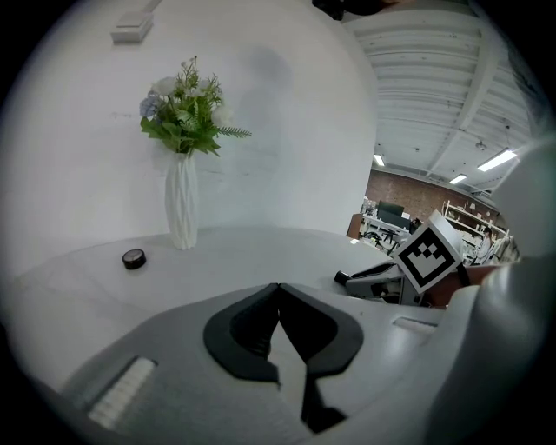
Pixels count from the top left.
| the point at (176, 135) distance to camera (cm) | 16.7 |
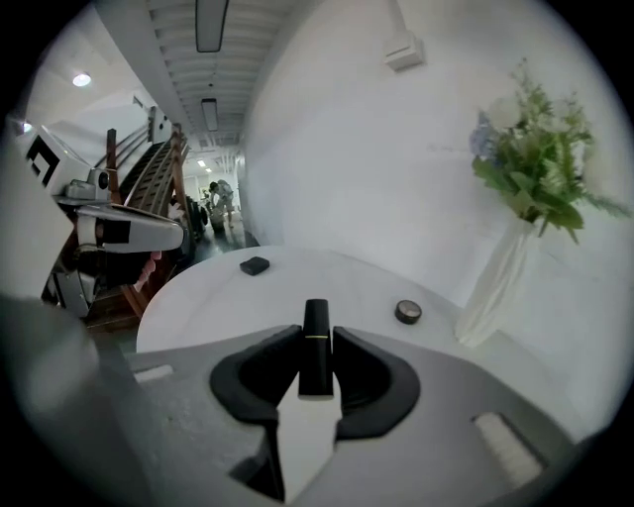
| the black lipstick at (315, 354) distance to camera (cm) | 9.5 |
